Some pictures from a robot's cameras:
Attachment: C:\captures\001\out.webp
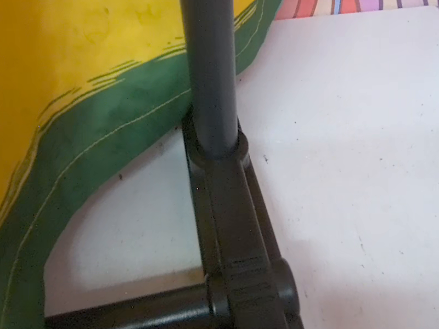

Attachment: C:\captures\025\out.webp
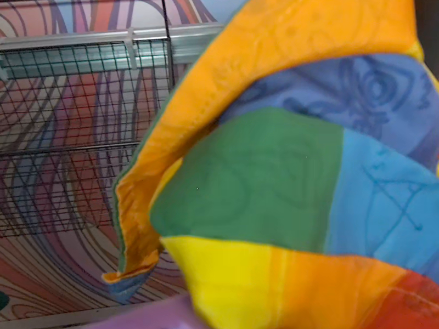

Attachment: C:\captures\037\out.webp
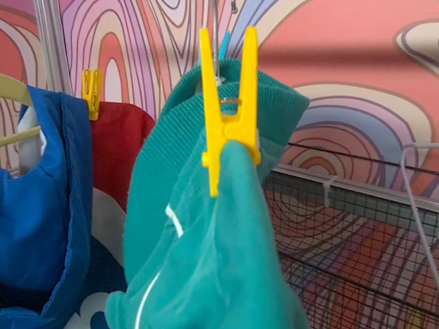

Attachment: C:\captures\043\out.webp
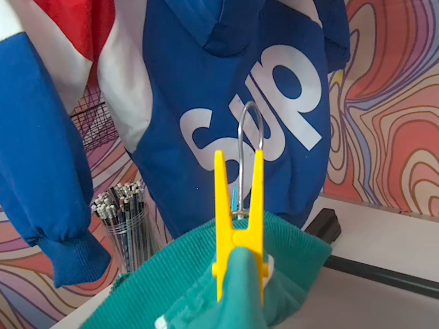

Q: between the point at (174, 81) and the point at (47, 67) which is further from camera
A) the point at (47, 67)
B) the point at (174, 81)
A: B)
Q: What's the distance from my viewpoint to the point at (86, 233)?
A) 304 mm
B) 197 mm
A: A)
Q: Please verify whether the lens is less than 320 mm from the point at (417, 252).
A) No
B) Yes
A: A)
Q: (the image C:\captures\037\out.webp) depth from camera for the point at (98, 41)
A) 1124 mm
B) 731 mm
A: B)
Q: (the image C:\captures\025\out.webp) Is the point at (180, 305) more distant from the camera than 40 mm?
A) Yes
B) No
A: A)
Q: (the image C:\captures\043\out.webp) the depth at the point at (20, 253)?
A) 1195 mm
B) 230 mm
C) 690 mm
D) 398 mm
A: C)
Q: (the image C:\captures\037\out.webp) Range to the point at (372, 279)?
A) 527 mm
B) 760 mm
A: A)
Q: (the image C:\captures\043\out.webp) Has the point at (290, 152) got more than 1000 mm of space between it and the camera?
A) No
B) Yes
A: A)
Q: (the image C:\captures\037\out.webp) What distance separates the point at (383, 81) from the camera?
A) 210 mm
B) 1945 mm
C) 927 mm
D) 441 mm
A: D)
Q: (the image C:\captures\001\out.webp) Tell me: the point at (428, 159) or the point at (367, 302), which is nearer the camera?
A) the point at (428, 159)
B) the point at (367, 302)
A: B)
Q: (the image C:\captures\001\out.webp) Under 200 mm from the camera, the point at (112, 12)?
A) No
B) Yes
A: B)
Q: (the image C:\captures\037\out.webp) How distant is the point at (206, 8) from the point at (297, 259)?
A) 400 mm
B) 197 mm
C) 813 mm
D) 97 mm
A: A)
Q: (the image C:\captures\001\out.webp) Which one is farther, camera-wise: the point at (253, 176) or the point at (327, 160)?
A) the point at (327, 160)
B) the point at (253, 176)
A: A)
